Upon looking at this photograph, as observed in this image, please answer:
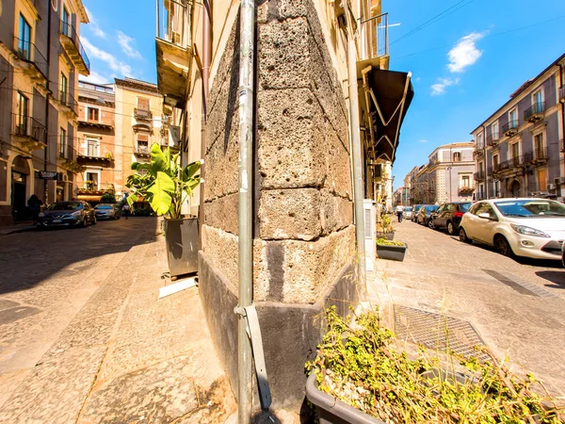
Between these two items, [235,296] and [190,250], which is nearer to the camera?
[235,296]

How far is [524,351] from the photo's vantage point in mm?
1992

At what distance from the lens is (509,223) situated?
17.8 feet

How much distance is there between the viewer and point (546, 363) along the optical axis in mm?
1851

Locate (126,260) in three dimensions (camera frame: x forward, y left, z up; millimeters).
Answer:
(5207, 3462, -1077)

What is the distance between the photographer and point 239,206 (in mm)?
1365

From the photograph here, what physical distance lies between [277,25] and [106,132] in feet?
107

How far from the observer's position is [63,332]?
237 centimetres

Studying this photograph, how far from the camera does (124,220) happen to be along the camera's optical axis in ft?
61.5

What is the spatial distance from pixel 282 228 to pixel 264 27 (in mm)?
1410

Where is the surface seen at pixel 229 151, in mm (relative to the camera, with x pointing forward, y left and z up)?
(1961, 445, 508)

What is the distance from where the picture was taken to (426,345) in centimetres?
208

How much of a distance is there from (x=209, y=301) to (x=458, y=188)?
5265cm

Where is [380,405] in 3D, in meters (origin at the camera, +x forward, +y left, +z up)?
(1.11, -0.47, -0.92)

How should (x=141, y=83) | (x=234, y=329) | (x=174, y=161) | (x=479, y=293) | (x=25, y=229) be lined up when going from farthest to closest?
(x=141, y=83) > (x=25, y=229) > (x=174, y=161) > (x=479, y=293) > (x=234, y=329)

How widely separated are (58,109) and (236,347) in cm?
2256

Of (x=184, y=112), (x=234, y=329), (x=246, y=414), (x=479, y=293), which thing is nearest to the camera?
(x=246, y=414)

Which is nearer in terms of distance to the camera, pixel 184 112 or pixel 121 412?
pixel 121 412

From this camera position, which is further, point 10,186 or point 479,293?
point 10,186

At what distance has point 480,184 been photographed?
33.2 meters

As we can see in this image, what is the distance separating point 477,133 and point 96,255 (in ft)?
145

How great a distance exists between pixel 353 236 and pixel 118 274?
13.5 ft

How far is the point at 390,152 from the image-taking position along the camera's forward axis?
9094 millimetres
